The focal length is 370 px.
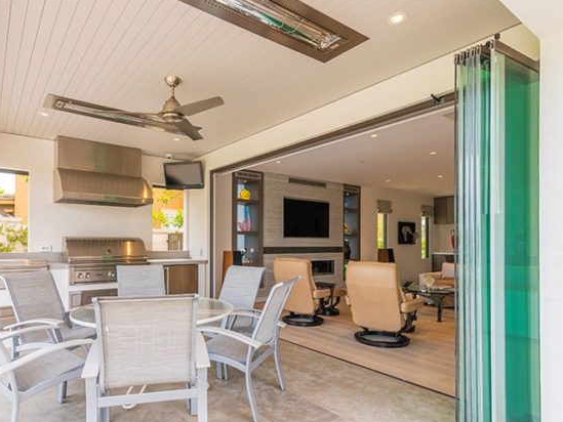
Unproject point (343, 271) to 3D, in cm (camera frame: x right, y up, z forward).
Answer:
(146, -151, 932)

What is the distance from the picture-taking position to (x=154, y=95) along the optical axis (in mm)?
3777

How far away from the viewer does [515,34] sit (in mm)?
2832

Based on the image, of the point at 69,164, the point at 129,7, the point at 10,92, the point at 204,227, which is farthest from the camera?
the point at 204,227

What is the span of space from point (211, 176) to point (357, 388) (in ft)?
13.4

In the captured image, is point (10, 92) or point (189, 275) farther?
point (189, 275)

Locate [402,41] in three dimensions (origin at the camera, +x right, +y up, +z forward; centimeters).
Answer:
(88, 125, 297)

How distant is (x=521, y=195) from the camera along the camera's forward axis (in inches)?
95.0

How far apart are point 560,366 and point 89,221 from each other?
5.50 meters

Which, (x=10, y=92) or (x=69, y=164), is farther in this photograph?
(x=69, y=164)

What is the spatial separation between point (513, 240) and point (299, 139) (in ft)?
8.68

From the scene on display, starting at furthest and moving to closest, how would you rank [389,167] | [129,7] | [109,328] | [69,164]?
[389,167] > [69,164] > [129,7] > [109,328]

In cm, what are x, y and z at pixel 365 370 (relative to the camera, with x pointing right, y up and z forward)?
(78, -151, 358)

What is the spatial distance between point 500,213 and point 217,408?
7.37 ft

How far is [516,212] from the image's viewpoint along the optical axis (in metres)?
2.39

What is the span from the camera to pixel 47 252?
4.96m

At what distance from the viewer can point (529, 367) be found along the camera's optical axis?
93.4 inches

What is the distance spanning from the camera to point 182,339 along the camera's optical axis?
78.3 inches

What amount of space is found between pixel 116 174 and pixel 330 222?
17.4 feet

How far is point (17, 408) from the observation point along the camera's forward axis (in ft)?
6.14

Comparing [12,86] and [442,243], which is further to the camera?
[442,243]

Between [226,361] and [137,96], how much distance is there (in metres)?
2.76

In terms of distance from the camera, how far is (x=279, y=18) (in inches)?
93.9
